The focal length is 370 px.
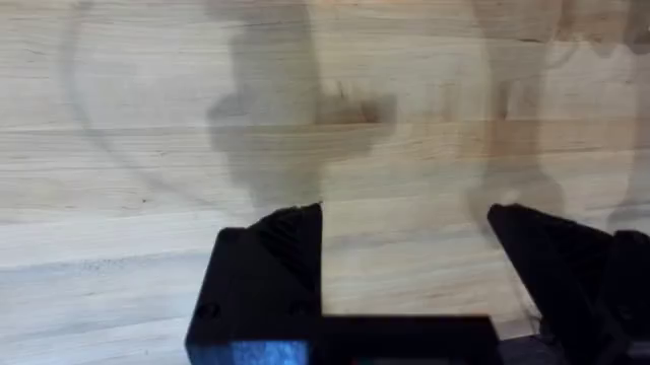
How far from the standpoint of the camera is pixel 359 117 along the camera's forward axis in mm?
404

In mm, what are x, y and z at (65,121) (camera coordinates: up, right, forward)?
(60, -235, 338)

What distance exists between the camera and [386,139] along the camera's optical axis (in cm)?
42.1

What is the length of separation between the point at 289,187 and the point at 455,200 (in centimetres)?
21.7

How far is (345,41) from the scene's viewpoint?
372 millimetres

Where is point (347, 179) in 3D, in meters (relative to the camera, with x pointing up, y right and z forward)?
(0.007, 0.030, 0.428)

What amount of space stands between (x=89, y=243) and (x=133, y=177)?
0.087 m

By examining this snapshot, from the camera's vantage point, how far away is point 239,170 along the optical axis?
394mm

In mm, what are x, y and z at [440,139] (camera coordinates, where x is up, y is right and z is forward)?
(55, 140, 437)

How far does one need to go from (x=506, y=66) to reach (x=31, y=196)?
1.691ft

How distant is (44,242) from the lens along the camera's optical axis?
37.2cm

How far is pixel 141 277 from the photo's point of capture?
1.347ft

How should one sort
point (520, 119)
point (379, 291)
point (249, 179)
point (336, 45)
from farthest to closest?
point (379, 291), point (520, 119), point (249, 179), point (336, 45)

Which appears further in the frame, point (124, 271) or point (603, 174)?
point (603, 174)

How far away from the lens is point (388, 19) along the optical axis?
374 mm

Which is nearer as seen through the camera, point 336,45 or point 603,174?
point 336,45

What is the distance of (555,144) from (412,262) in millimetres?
240

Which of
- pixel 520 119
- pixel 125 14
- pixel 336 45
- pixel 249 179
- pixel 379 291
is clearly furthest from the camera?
pixel 379 291

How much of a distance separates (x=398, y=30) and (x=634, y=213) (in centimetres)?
48.1

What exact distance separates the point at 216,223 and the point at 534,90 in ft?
1.328

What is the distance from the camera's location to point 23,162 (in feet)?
1.122

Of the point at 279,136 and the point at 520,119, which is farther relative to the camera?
the point at 520,119

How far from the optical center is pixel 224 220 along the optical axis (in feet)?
1.346
